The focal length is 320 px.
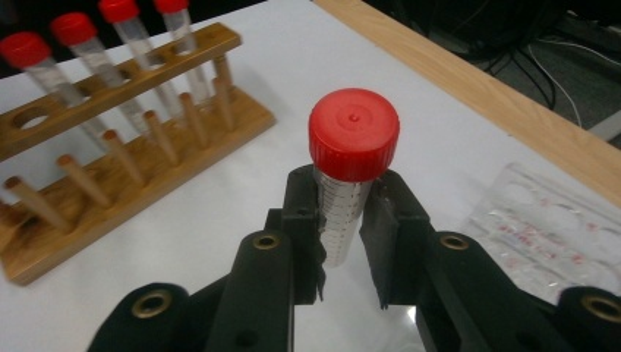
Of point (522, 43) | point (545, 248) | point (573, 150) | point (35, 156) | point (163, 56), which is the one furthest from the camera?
point (522, 43)

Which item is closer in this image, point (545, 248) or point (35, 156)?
point (545, 248)

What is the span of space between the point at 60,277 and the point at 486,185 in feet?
1.139

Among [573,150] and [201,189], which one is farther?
[573,150]

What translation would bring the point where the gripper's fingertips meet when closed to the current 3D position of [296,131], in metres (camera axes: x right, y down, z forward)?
(-0.022, -0.051, 0.209)

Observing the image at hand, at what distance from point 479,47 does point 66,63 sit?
1555mm

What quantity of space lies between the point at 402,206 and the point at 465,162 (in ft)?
0.812

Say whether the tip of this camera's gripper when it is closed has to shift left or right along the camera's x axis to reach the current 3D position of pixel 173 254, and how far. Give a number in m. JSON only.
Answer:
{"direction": "left", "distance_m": 0.113}

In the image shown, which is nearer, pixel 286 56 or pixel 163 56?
pixel 163 56

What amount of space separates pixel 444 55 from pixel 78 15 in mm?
412

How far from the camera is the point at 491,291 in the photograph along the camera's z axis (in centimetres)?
5.6

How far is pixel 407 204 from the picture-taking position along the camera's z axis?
79mm

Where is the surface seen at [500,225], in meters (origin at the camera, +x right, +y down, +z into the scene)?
(0.151, 0.039, 0.251)

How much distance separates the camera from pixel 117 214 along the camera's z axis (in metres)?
0.250

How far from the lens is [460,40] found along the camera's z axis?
1.418 metres

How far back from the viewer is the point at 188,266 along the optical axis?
0.236m

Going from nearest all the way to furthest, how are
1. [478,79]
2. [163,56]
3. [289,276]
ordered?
[289,276] → [163,56] → [478,79]

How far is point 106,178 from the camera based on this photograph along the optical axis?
270mm

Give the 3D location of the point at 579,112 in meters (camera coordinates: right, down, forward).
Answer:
(1.064, -0.250, 1.248)

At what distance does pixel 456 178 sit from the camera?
0.282m

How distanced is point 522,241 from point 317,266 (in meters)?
0.228

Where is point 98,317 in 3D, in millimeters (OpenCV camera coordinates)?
(-144, 96, 215)

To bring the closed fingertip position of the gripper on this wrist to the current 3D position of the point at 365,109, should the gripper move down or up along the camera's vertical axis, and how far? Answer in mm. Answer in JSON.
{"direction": "up", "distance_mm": 21}

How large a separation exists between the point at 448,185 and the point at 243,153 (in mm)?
189

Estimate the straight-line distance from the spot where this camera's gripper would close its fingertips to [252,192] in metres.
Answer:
0.174

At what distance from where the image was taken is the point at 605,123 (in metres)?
1.160

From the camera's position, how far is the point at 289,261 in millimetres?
64
